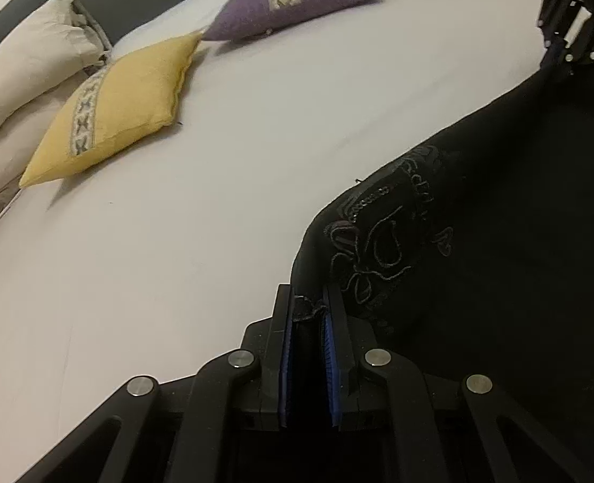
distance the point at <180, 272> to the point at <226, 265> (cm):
6
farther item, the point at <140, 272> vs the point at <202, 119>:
point at <202, 119>
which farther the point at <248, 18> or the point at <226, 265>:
point at <248, 18>
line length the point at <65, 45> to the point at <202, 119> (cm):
69
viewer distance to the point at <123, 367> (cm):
28
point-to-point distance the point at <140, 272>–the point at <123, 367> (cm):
11
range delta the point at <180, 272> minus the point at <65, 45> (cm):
-36
